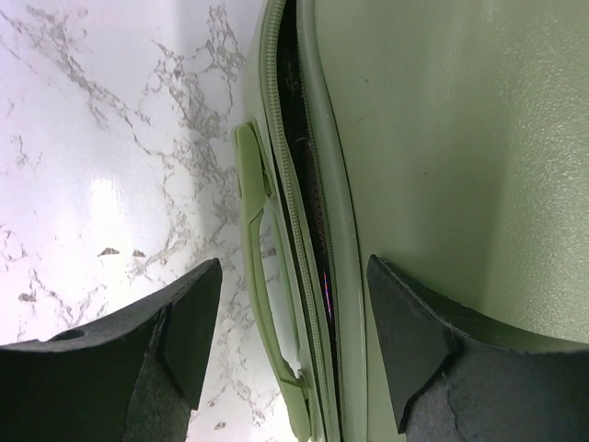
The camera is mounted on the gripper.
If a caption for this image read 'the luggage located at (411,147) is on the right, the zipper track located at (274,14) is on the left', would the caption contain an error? no
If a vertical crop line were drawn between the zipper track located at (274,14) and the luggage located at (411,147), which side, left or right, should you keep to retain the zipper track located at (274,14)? left
